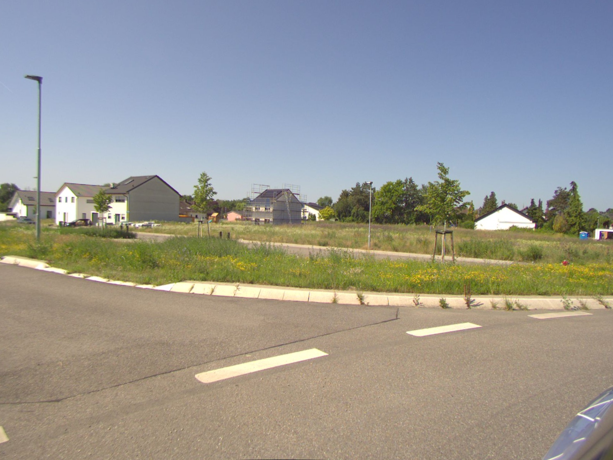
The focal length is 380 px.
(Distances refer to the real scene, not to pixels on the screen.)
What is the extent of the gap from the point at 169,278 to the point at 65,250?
5.73 meters

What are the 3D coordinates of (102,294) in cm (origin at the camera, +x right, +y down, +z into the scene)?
(-399, 121, 721)

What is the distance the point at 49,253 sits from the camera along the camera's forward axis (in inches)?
468

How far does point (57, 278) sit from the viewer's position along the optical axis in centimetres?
900

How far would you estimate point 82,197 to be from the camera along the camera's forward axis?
70163 mm

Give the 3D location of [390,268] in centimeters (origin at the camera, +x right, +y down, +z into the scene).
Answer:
(207, 91, 960)

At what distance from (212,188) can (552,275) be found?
19.2 m

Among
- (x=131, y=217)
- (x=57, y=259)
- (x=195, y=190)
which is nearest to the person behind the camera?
(x=57, y=259)

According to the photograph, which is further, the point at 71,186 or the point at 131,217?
the point at 71,186

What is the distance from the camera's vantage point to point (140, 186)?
62278 mm

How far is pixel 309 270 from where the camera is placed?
8107 mm

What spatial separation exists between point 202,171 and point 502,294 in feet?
64.9

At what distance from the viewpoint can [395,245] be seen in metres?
28.5

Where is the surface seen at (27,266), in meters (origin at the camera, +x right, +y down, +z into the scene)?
(-8.47, 1.07, 11.08)

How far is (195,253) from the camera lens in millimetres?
11028

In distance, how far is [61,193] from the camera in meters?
72.9

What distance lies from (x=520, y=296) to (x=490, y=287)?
0.67 m

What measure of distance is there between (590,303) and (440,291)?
2.87 m

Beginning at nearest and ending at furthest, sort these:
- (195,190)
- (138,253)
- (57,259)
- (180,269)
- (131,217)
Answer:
(180,269) → (138,253) → (57,259) → (195,190) → (131,217)

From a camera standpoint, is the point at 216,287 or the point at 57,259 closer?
the point at 216,287

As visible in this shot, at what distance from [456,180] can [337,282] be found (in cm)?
1006

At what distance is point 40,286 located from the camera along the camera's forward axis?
7858mm
